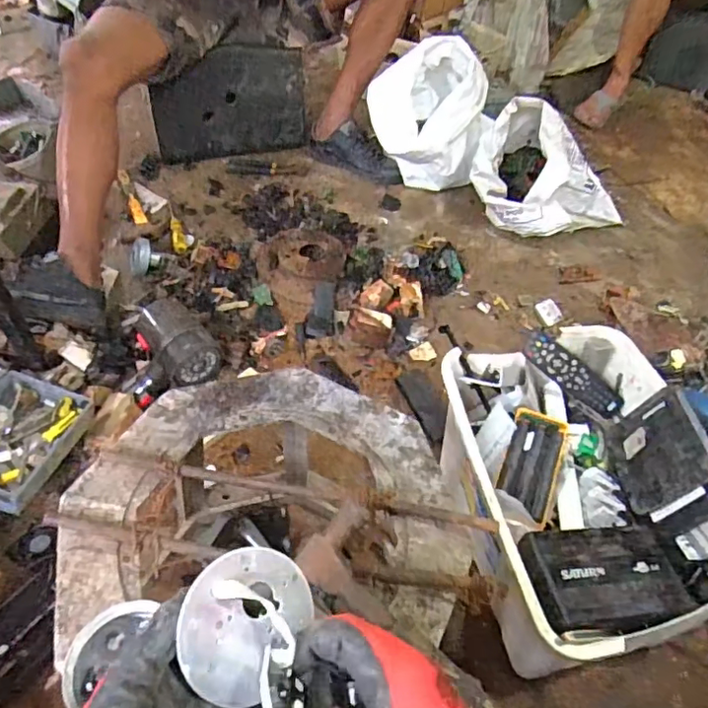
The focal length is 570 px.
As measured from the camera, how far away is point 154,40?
4.060ft

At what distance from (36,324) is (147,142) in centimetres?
84.1

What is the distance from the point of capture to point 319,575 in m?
0.527

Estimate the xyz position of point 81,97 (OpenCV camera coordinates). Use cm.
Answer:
(-55.4, -52.2, 115.5)

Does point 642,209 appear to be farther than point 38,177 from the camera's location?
Yes

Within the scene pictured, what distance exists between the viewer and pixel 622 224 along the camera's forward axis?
57.01 inches

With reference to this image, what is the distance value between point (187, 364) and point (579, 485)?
0.668 metres

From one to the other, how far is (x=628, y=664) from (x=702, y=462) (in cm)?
31.2

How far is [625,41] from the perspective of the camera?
168.1 centimetres

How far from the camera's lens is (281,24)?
4.678 feet

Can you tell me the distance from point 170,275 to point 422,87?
0.791m

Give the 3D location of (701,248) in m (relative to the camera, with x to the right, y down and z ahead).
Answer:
(0.865, -0.261, 1.416)

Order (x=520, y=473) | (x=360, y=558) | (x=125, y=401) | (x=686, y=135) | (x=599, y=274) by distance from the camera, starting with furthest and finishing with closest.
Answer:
(x=686, y=135)
(x=599, y=274)
(x=125, y=401)
(x=520, y=473)
(x=360, y=558)

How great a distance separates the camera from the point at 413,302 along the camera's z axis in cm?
121.5

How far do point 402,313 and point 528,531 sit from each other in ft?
1.977

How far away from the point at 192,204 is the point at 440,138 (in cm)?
64.4

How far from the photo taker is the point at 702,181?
160.0 centimetres

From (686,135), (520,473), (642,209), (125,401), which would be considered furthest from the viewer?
(686,135)

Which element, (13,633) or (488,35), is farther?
(488,35)

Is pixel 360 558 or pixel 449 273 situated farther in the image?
pixel 449 273

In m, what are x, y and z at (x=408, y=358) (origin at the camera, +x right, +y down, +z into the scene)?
(0.111, 0.009, 1.152)

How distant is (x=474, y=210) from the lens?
1.480 metres

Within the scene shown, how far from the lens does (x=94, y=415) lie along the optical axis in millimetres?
1001
